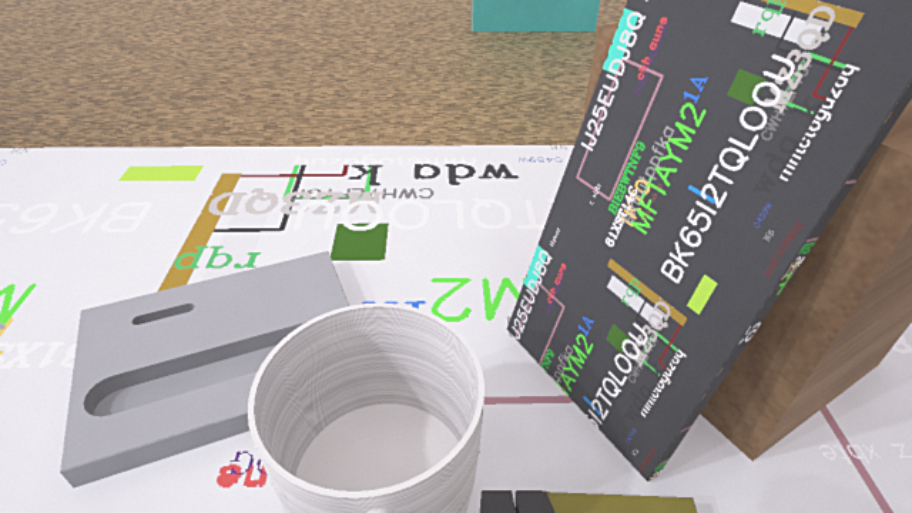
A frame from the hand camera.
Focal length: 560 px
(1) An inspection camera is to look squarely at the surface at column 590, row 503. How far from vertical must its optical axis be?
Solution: approximately 0 degrees
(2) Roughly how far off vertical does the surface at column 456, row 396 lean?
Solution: approximately 2 degrees
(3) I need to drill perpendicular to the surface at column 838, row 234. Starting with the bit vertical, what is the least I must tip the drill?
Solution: approximately 90 degrees
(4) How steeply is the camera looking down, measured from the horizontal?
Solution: approximately 40 degrees
